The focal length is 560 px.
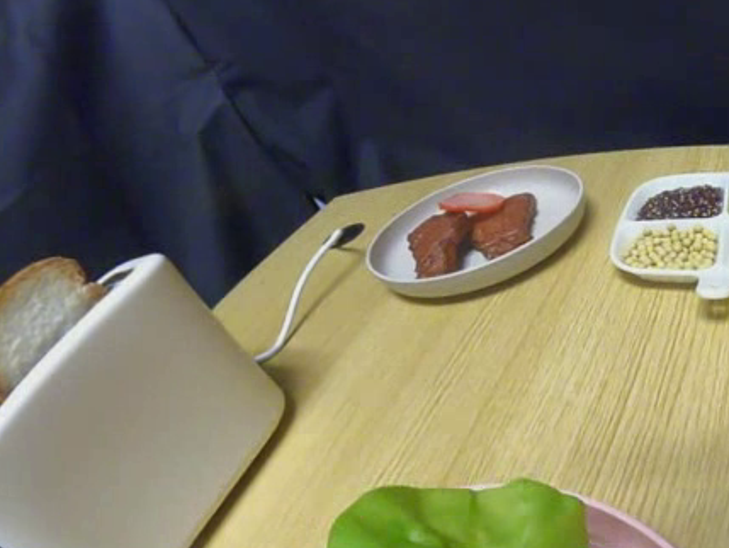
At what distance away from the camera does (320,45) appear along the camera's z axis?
93.4cm

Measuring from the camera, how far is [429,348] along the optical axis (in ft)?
1.29

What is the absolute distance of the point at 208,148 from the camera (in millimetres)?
1031

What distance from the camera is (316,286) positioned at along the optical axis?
0.60m

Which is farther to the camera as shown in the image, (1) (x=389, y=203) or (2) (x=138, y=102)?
(2) (x=138, y=102)

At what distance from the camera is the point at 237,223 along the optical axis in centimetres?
108.7

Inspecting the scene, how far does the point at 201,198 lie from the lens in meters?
1.04

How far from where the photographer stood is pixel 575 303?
0.36m

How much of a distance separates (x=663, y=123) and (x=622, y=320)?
1.467 ft

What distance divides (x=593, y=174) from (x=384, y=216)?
264mm

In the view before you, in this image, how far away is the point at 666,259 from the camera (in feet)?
1.09

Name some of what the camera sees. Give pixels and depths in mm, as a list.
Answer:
- oval dish (548, 240): 410 mm
- white toaster (123, 445): 302 mm

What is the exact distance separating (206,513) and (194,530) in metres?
0.02

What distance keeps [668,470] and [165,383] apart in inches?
11.34

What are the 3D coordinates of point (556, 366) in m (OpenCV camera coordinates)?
(0.112, 0.061, 0.309)

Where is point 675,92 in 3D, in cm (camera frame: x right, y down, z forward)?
(34.5, -27.9, 57.7)

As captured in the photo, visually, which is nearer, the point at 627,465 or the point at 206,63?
the point at 627,465

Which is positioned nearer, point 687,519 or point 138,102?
point 687,519
